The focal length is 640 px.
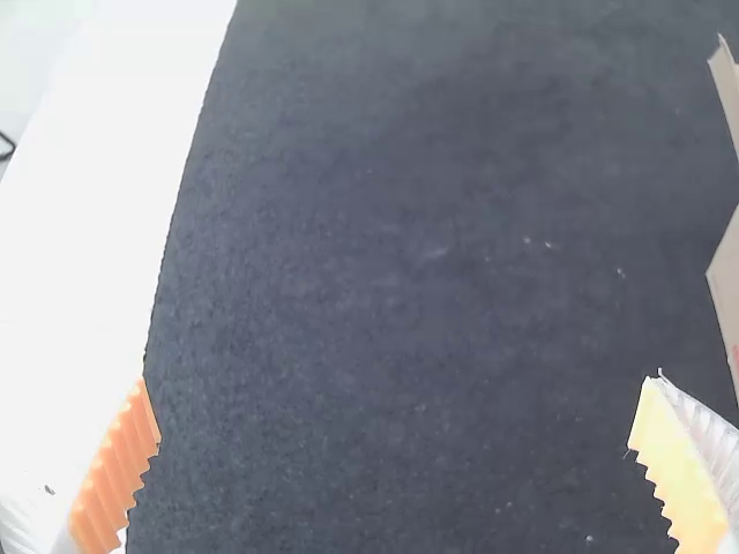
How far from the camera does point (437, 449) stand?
388 millimetres

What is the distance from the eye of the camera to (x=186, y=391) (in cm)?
41.9

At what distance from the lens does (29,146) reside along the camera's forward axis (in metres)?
0.621

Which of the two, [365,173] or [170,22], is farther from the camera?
[170,22]

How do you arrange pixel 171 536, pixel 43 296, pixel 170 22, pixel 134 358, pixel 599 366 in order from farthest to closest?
pixel 170 22, pixel 43 296, pixel 134 358, pixel 599 366, pixel 171 536

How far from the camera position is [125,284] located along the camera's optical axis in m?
0.493

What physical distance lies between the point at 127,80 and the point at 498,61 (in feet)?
1.409

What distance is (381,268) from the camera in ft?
1.536

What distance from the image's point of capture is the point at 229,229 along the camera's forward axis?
49.9 cm

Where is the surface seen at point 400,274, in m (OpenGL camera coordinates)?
(0.001, 0.010, -0.465)

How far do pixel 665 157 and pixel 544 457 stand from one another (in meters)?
0.307

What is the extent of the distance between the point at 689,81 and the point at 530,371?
1.316ft

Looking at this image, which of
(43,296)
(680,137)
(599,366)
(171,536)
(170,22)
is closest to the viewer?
(171,536)

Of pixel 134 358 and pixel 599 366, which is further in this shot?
pixel 134 358

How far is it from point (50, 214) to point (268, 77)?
0.268m

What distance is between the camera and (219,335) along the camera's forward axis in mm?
443

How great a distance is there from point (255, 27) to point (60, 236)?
13.16 inches

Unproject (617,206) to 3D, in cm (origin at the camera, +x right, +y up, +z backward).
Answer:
(17.9, 6.8, -49.2)

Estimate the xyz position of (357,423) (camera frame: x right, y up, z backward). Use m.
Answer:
(-0.026, -0.086, -0.401)

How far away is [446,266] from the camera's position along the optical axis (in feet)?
1.529

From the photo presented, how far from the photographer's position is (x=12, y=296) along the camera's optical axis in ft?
1.632

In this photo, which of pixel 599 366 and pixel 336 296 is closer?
pixel 599 366

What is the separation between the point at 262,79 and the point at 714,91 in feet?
1.586
